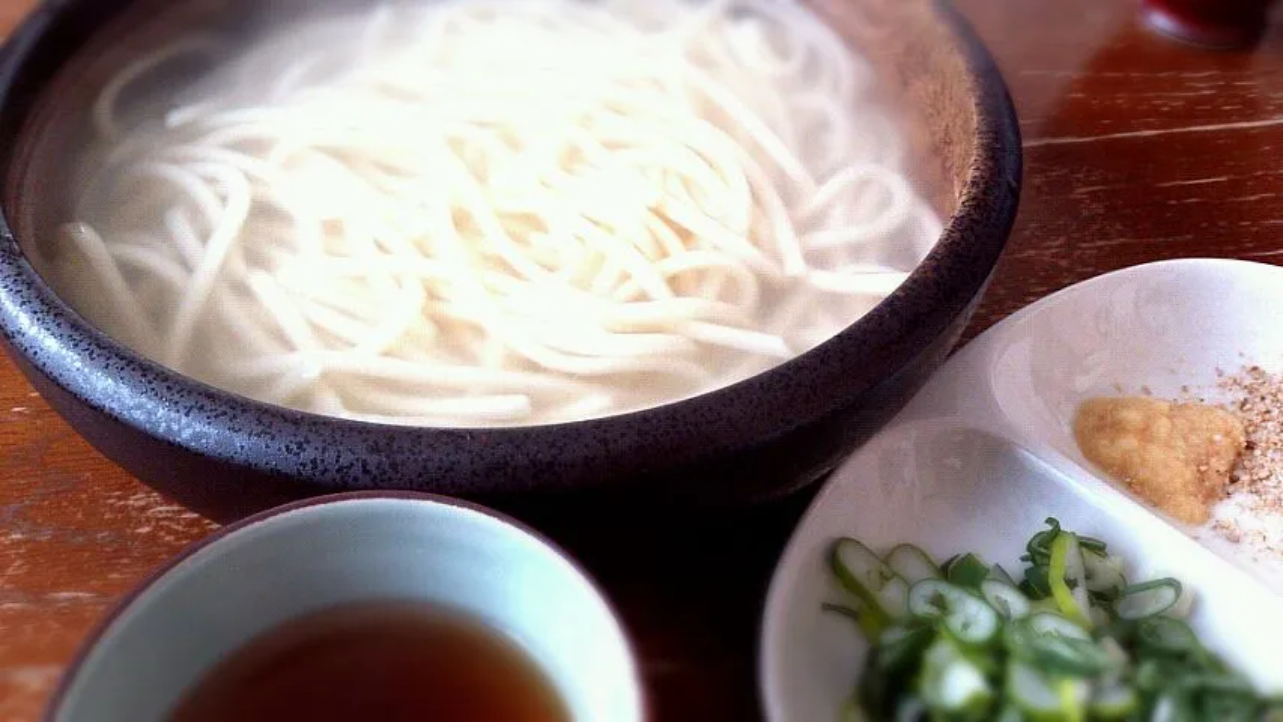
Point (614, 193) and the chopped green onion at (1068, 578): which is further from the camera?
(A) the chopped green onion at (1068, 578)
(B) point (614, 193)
(B)

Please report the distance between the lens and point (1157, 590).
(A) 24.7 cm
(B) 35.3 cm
(A)

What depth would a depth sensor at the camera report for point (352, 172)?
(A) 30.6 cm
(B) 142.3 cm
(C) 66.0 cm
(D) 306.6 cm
(A)

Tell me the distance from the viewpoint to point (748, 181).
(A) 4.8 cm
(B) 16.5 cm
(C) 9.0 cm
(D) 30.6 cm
(D)

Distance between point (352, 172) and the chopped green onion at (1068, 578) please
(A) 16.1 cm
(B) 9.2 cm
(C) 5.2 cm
(A)

